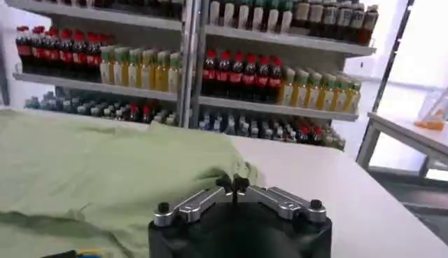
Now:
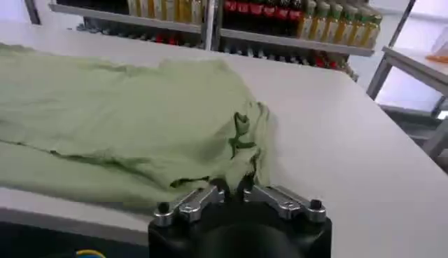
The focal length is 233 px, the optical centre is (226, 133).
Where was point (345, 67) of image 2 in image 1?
[330, 131]
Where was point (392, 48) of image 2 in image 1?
[376, 113]
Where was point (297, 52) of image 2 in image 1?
[279, 118]
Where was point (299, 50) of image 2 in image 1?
[282, 116]
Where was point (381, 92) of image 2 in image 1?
hidden
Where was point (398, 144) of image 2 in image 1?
out of view
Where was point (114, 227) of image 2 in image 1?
out of view
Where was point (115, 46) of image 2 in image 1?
[54, 126]
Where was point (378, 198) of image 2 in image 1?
out of view
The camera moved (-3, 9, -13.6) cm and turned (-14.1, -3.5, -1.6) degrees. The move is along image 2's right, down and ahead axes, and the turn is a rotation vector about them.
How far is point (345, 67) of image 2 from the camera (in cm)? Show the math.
Same point in image 1: (330, 131)
Lens distortion: small
With the camera's turn undone = (330, 131) rotated by (14.1, 3.5, 1.6) degrees = (352, 75)
Shift in y = 75 - 67 = 8 px, too small to triangulate
Depth ~ 147.5 cm
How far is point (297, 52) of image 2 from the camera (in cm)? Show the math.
Same point in image 1: (279, 118)
Lens distortion: small
With the camera's turn undone = (279, 118) rotated by (14.1, 3.5, 1.6) degrees = (298, 59)
Shift in y = 59 - 52 = 7 px, too small to triangulate
Depth ~ 155.2 cm
